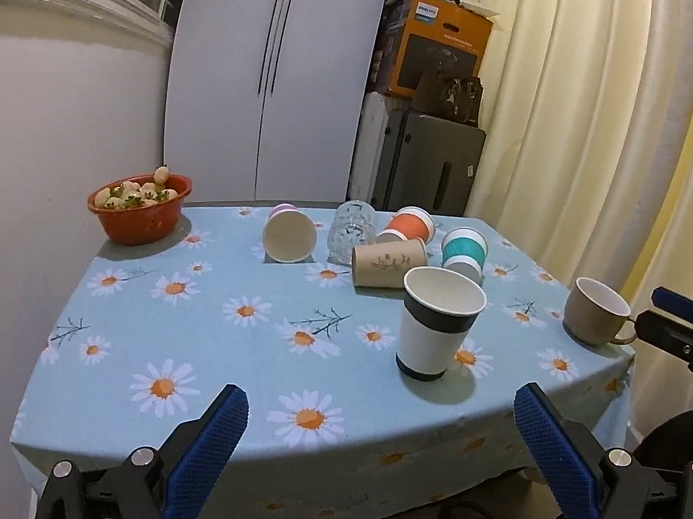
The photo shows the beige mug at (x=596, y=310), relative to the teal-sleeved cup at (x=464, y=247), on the right.
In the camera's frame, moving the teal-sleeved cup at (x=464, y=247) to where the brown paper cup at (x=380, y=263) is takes 4.7 inches left, 1.2 inches down and 2.3 inches back.
